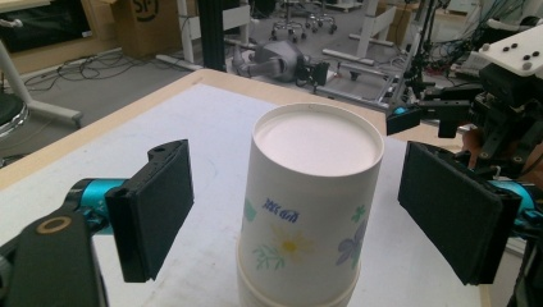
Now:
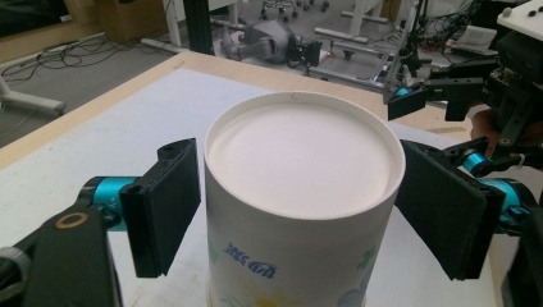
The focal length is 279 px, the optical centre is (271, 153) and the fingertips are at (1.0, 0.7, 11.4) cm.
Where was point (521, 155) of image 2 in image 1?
[498, 167]
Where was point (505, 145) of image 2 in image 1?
[484, 158]
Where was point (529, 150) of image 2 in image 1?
[504, 163]
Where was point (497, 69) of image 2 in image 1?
[481, 94]
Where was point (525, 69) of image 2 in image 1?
[502, 95]
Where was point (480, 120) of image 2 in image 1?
[469, 138]
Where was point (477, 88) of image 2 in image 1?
[464, 110]
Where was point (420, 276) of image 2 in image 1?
[414, 273]
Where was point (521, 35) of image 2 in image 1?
[497, 66]
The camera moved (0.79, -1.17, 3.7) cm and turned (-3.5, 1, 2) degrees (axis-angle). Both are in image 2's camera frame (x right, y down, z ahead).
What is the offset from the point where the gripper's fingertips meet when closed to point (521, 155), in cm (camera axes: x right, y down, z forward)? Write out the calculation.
Same point in image 1: (498, 167)
Lens distortion: small
Corrected for the turn = (498, 167) rotated by (3.5, -1, -2) degrees = (490, 142)
Disparity in x = 490 - 521 = -31 px
Pixels from centre = 490 - 271 = 219 px
Depth = (focal length × move right - pixels from centre × move ahead) / disparity = (279 × 0.79 - 219 × 3.7) / (-31) = (220.41 - 810.3) / (-31) = -589.89 / (-31) = 19.0 cm
Right of the camera ≈ 17.2 cm
Down from the camera ≈ 0.1 cm
From the fingertips = (right, down, depth) - fingertips = (17.2, 0.1, 19.0) - (1.0, 0.7, 11.4) = (16.2, -0.6, 7.6) cm
Is that point where the fingertips would close? no
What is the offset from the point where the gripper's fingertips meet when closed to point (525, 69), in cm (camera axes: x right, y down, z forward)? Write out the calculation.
Same point in image 1: (502, 95)
Lens distortion: small
Corrected for the turn = (502, 95) rotated by (3.5, -1, -2) degrees = (495, 70)
Disparity in x = 495 - 525 = -30 px
Pixels from centre = 495 - 271 = 224 px
Depth = (focal length × move right - pixels from centre × move ahead) / disparity = (279 × 0.79 - 224 × 3.7) / (-30) = (220.41 - 828.8) / (-30) = -608.39 / (-30) = 20.3 cm
Right of the camera ≈ 18.7 cm
Down from the camera ≈ -6.2 cm
From the fingertips = (right, down, depth) - fingertips = (18.7, -6.2, 20.3) - (1.0, 0.7, 11.4) = (17.7, -6.9, 8.9) cm
Is that point where the fingertips would close? no
